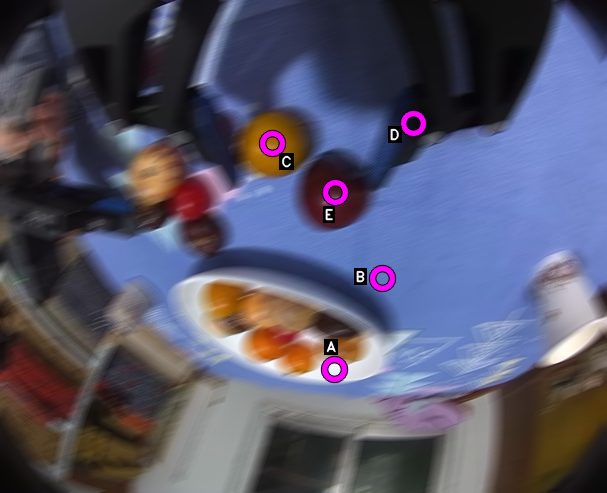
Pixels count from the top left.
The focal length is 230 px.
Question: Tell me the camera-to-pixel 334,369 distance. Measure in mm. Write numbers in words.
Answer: two hundred ninety-seven millimetres

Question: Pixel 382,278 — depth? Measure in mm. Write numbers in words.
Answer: one hundred eighty-six millimetres

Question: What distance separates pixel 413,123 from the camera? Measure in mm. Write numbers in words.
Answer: sixty-six millimetres

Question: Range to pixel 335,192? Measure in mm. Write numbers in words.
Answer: one hundred nine millimetres

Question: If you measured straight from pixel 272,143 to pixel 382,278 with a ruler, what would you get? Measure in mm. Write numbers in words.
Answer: one hundred thirty-eight millimetres

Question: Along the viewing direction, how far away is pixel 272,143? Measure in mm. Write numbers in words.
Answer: one hundred one millimetres

